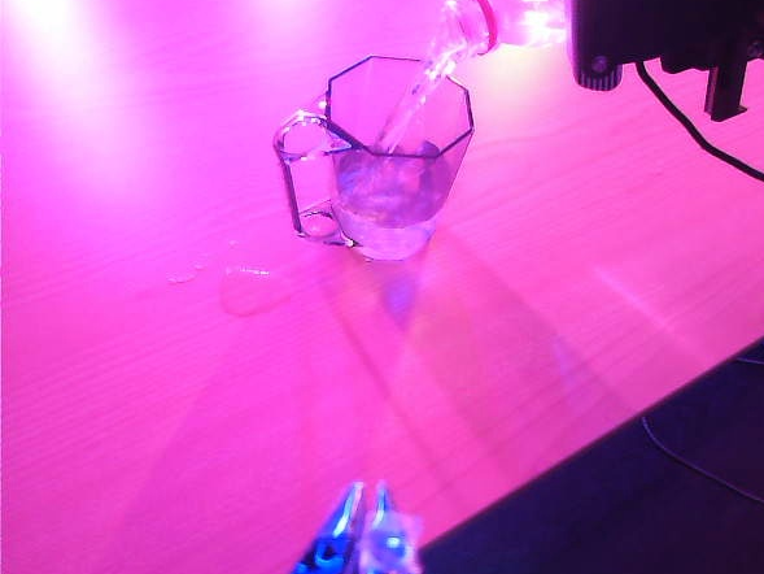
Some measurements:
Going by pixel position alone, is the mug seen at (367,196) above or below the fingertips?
above
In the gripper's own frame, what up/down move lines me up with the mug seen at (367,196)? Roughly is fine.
down 4 cm
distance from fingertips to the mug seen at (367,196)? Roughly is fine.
approximately 24 cm
